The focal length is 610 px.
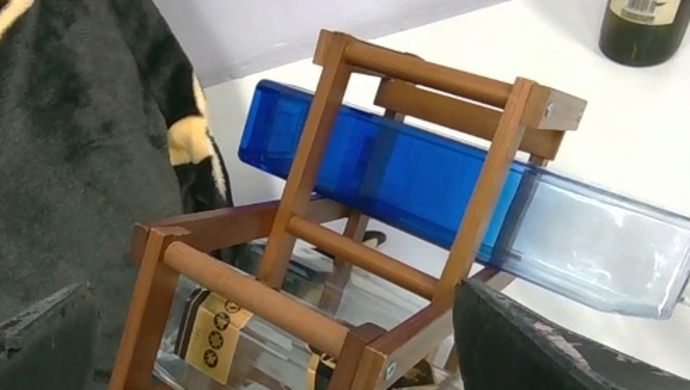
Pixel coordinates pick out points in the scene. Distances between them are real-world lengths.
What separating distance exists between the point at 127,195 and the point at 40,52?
10.0 cm

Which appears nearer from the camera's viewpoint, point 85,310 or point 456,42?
point 85,310

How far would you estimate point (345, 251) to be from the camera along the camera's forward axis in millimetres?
342

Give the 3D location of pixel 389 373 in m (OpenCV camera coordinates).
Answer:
(0.017, 0.070, 0.237)

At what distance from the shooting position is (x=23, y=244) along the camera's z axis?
1.108 feet

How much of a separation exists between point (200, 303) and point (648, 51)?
0.527 metres

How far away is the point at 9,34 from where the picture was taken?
0.329 metres

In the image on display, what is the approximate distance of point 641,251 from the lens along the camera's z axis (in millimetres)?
322

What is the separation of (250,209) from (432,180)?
0.110 m

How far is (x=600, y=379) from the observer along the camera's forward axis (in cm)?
8.8

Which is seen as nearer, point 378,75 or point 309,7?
point 378,75

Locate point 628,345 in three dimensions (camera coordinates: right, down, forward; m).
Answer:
(0.204, 0.110, 0.457)

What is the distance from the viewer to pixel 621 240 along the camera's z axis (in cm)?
32.6

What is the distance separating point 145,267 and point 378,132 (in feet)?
0.563

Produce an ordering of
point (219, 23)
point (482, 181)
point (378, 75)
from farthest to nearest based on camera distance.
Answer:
point (219, 23), point (378, 75), point (482, 181)

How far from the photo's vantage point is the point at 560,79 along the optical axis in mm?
645

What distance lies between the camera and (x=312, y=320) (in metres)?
0.226

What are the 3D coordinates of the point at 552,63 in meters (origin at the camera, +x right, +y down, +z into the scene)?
(0.213, -0.136, 0.661)

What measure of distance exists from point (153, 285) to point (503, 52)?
20.61 inches

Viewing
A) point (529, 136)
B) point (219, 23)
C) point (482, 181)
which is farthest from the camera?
point (219, 23)

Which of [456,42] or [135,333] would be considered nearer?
[135,333]

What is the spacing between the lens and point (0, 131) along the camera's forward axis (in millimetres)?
326

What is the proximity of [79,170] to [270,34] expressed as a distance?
391 millimetres
